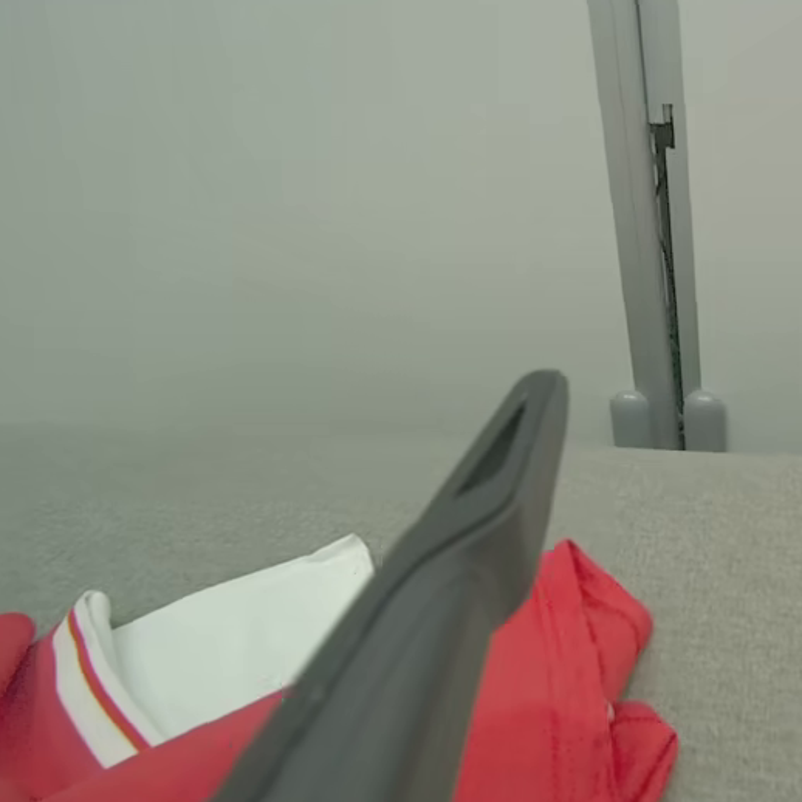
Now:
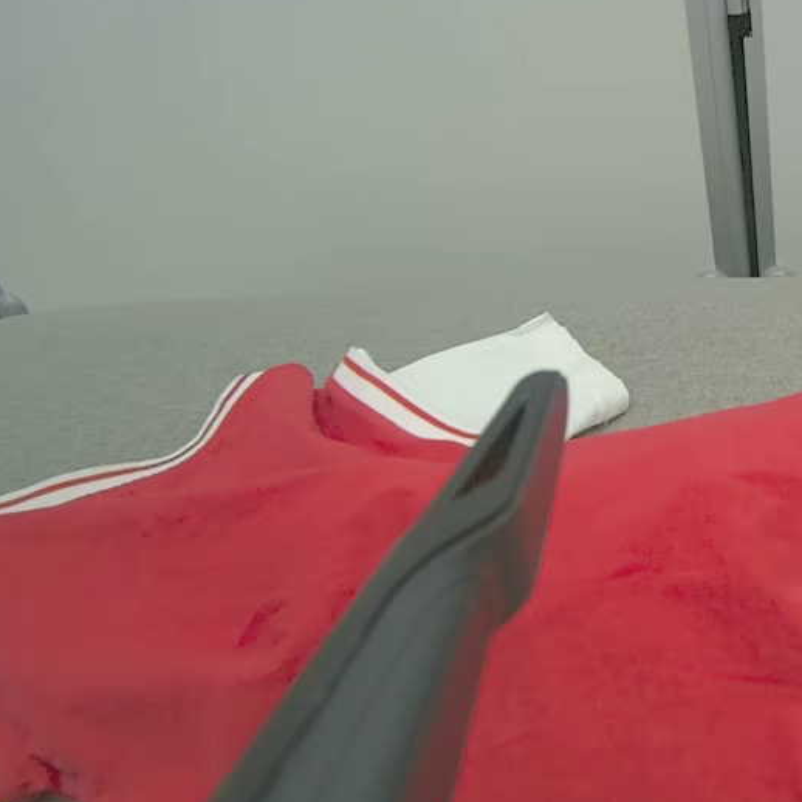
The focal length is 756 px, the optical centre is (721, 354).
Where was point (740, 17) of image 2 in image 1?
[663, 127]
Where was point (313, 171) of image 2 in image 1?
[192, 259]
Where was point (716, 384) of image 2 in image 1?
hidden
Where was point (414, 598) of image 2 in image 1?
on the gripper
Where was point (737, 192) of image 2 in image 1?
[658, 310]
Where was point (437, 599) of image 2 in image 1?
on the gripper
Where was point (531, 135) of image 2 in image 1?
[431, 237]
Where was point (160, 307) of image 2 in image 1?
out of view
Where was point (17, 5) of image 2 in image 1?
out of view
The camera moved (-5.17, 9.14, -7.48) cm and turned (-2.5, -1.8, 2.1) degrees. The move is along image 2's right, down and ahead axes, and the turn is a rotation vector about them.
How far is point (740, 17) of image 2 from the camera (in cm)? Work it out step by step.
Match in image 1: (663, 127)
Lens distortion: small
Corrected for the turn = (663, 127) rotated by (2.5, 1.8, -2.1) degrees = (677, 93)
Disparity in y = 93 - 17 = 76 px
Pixels from centre = 93 - 354 = -261 px
Depth = (focal length * move down - pixels from centre * move ahead) / disparity = (756 * 9.14 - (-261) * (-7.48)) / 76 = (6909.84 - 1952.28) / 76 = 4957.56 / 76 = 65.2 cm
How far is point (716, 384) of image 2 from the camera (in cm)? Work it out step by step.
Match in image 1: hidden, so can't triangulate
Depth ~ 34.5 cm
